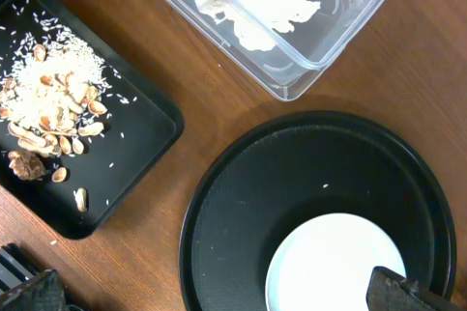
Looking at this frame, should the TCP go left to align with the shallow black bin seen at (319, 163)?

no

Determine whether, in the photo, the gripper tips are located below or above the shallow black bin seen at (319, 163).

below

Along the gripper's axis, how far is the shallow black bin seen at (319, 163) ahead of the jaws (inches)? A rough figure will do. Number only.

12

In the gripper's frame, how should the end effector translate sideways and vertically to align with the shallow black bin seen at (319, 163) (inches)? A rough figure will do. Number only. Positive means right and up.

(5, -4)

